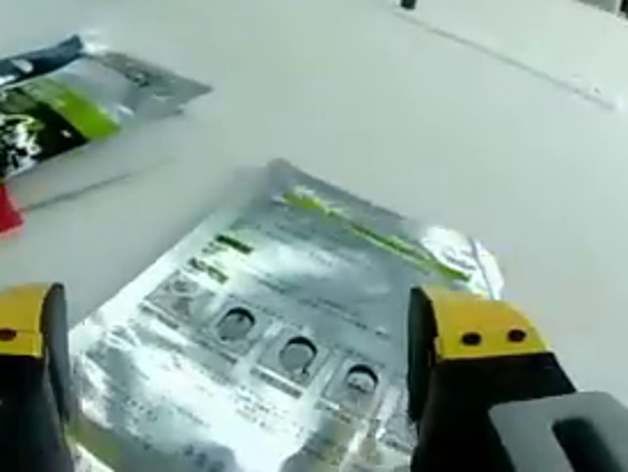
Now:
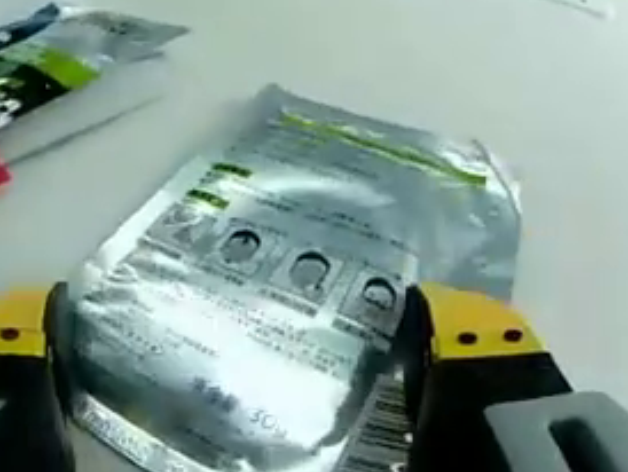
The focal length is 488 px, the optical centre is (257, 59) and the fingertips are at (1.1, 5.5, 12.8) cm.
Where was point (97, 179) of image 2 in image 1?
[106, 236]
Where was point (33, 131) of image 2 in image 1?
[48, 179]
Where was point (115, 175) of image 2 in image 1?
[123, 234]
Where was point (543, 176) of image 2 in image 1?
[532, 265]
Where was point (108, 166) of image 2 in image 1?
[118, 224]
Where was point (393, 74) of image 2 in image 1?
[399, 156]
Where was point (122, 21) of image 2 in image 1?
[146, 70]
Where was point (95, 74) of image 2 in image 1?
[114, 127]
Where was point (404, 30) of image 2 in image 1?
[416, 108]
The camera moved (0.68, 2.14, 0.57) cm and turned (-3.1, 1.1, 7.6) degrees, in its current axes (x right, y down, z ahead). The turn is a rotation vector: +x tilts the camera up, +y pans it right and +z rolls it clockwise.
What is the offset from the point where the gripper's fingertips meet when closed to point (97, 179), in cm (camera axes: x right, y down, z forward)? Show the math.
Same point in image 1: (106, 236)
Lens distortion: too large to triangulate
Estimated depth ≈ 16.9 cm
Right of the camera ≈ -5.9 cm
Down from the camera ≈ 4.5 cm
Offset = (right, down, depth) - fingertips = (-5.9, 4.5, 16.9) - (1.1, 5.5, 12.8) = (-7.0, -1.0, 4.1) cm
Between the fingers? no
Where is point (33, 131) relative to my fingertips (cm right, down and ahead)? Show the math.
Same point in image 1: (48, 179)
Lens distortion: too large to triangulate
Estimated depth ≈ 18.0 cm
Right of the camera ≈ -9.0 cm
Down from the camera ≈ 2.9 cm
Offset = (right, down, depth) - fingertips = (-9.0, 2.9, 18.0) - (1.1, 5.5, 12.8) = (-10.1, -2.6, 5.2) cm
Between the fingers? no
